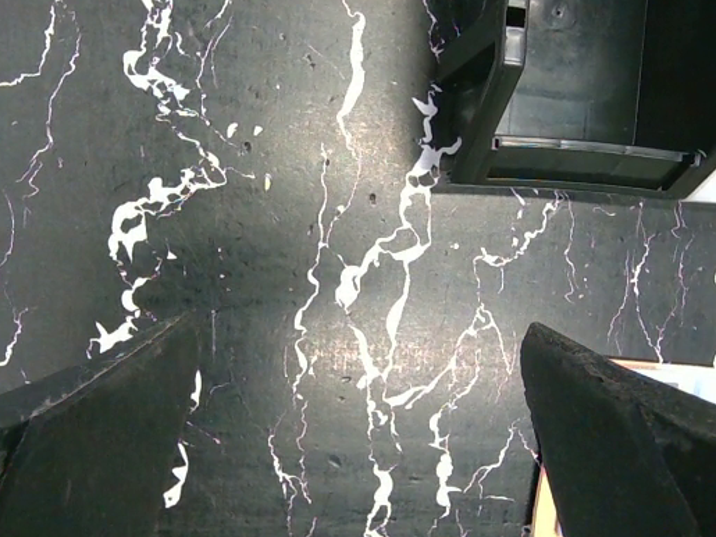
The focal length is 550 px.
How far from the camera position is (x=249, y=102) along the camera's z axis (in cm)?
25.2

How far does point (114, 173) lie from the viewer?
0.247m

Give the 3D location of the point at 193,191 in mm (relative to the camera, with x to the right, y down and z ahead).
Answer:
(-76, -36, 253)

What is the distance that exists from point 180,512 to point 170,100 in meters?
0.198

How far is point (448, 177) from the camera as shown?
270mm

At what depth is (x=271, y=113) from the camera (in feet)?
0.834

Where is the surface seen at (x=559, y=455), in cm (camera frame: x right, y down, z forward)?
(4.4, 4.1, 11.9)

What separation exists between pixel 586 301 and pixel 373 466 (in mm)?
142

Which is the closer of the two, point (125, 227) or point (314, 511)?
point (125, 227)

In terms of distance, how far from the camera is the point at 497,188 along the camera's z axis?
275mm

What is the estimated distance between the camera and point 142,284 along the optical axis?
0.254 meters

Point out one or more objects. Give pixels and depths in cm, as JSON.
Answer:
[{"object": "card holder", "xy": [708, 386], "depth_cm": 30.2}, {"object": "black marbled table", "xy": [277, 205], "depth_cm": 26.0}]

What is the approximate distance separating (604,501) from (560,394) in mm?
26

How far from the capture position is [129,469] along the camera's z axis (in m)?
0.108

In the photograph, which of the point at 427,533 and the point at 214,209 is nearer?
the point at 214,209

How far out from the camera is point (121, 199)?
0.816 feet

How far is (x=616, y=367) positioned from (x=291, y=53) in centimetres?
20.6
